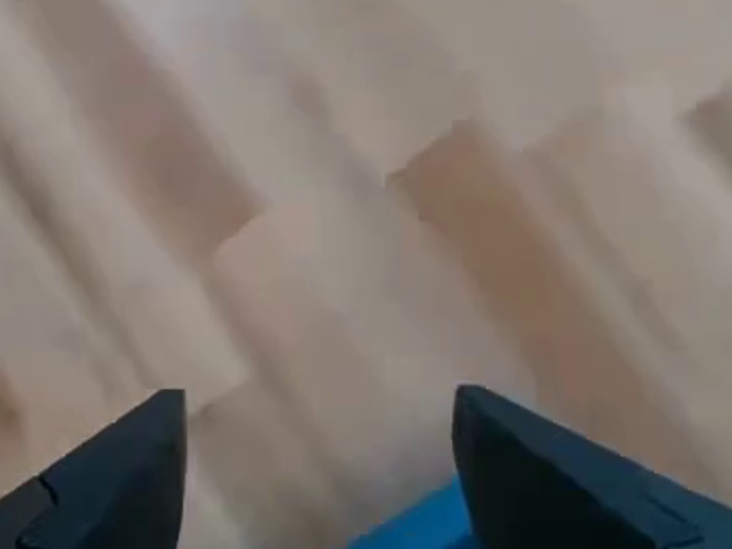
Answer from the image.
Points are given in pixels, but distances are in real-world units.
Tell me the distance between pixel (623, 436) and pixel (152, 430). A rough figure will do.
Around 0.22 m, point to point.
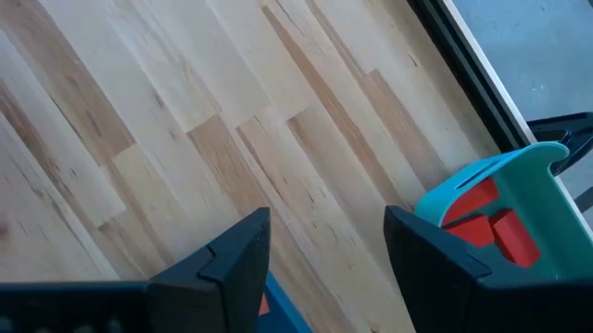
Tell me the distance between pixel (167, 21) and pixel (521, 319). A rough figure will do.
Around 0.35 m, point to point.
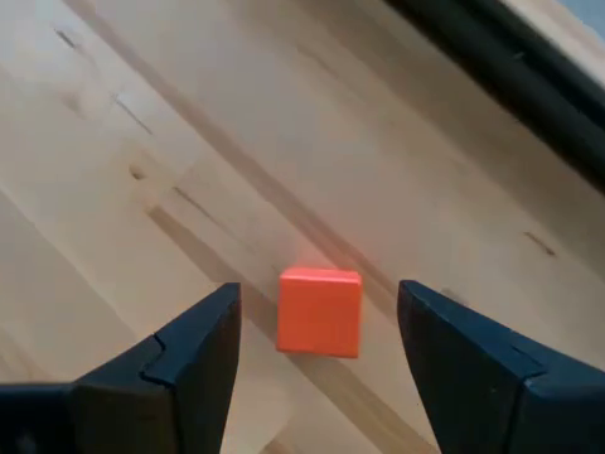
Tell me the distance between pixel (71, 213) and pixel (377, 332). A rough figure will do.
Around 0.15 m, point to point.
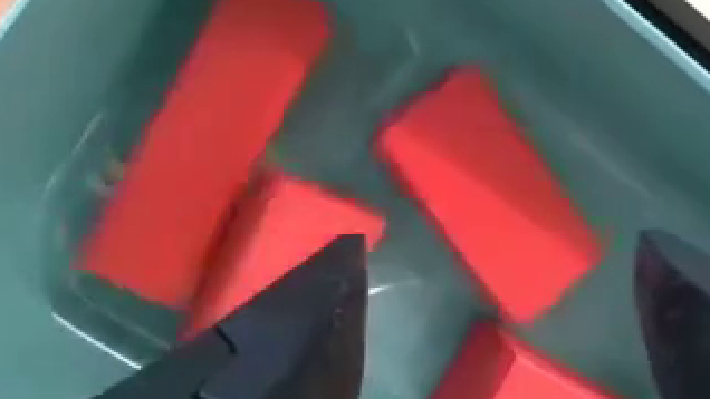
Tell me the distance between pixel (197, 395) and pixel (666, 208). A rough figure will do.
Around 0.17 m, point to point.
